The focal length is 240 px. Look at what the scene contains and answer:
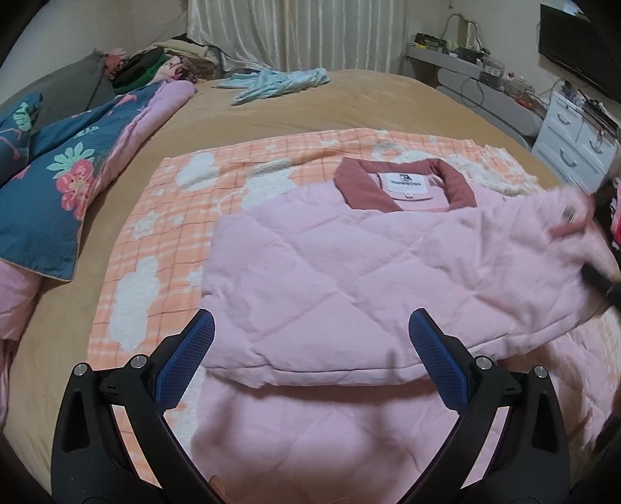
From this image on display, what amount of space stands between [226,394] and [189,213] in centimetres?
29.3

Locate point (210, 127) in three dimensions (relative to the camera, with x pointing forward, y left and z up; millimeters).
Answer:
(609, 297, 358)

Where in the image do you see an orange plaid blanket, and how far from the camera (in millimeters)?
(163,216), 357 millimeters

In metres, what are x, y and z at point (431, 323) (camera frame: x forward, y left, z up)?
(0.094, -0.054, -0.035)

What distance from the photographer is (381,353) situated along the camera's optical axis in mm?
140

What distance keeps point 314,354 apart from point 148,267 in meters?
0.285

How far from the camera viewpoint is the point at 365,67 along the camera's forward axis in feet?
6.543

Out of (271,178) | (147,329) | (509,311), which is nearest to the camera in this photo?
(509,311)

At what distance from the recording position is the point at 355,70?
120.5 centimetres

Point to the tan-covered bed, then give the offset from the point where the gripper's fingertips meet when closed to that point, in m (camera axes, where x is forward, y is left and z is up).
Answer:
(349, 104), offset (0.553, -0.131, 0.505)

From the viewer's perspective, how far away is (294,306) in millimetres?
174

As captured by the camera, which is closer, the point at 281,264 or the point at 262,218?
the point at 281,264

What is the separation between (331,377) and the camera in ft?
0.458

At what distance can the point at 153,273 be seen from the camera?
28.7 cm

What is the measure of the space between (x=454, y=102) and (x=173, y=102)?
132.0cm

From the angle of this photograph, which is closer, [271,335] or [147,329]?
[271,335]

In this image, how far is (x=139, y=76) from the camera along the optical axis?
3.321 ft

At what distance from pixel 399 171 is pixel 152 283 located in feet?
1.400

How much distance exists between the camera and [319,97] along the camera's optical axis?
0.736m
